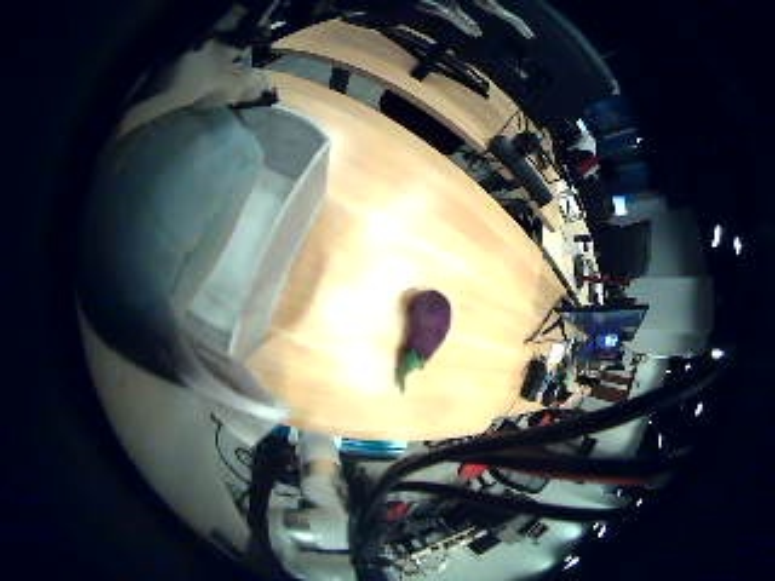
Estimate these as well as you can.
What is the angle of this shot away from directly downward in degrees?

Around 19 degrees.

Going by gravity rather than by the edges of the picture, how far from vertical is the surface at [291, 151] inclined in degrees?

Around 5 degrees.

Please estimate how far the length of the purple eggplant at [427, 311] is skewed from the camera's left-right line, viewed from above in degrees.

Around 84 degrees.

